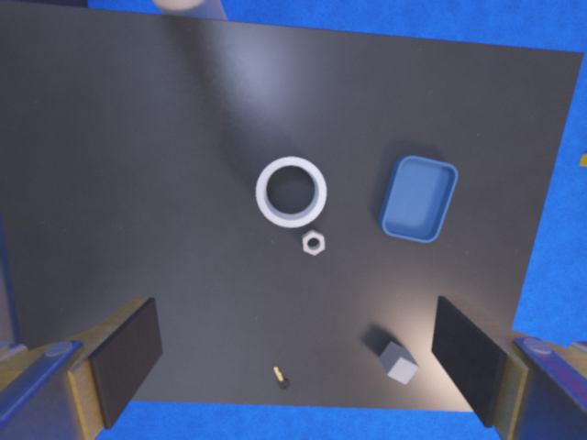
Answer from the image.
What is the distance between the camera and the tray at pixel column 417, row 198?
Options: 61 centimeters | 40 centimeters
40 centimeters
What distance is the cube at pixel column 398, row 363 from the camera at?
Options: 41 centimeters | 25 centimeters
41 centimeters
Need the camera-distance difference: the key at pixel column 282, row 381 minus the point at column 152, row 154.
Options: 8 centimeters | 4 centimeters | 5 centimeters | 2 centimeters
8 centimeters
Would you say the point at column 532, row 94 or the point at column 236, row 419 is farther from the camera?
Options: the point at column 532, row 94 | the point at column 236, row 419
the point at column 236, row 419
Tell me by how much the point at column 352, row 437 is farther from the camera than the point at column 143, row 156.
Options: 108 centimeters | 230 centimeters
108 centimeters
